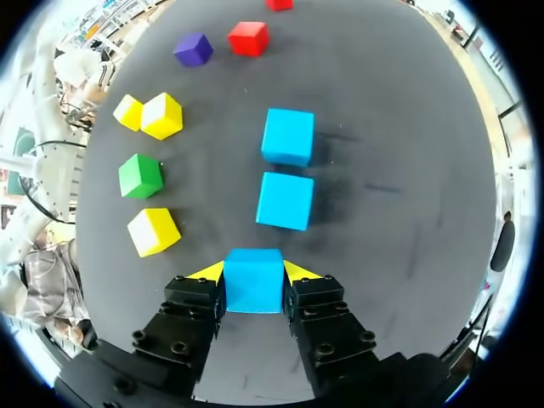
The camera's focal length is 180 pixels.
Question: Can you tell if the dark table at (391, 170) is closer to the camera than the plain sky-blue cube at (253, 291)?
Answer: nope

Question: Say the depth of the surface at (317, 181). Use centimeters. Round it.
Answer: 13

Question: Out of the surface at (348, 119) and the surface at (123, 93), which is closer in?
Answer: surface at (348, 119)

Question: Determine the distance from the dark table at (391, 170) to the surface at (360, 318). Use centimeters. Round it.
Answer: 12

Question: What depth would a depth sensor at the camera report for the surface at (325, 153), in centimeters? Round it.
Answer: 13

